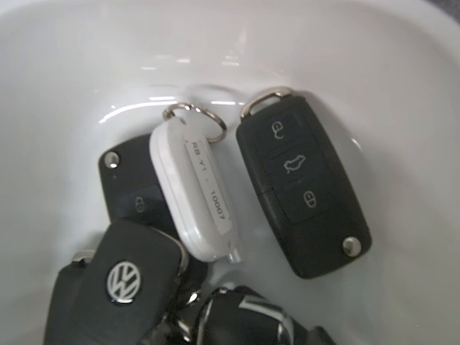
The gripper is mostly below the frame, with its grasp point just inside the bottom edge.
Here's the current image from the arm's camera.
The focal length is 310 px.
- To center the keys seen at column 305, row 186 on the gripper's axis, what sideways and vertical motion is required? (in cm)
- right: 2.5 centimetres, up: 2.8 centimetres
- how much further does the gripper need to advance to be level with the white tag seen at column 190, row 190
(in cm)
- 3.1 centimetres
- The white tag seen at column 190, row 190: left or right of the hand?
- left
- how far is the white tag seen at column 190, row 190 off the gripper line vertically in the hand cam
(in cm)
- up: 3.0 centimetres
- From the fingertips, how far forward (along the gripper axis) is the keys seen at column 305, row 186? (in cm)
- 3.6 centimetres
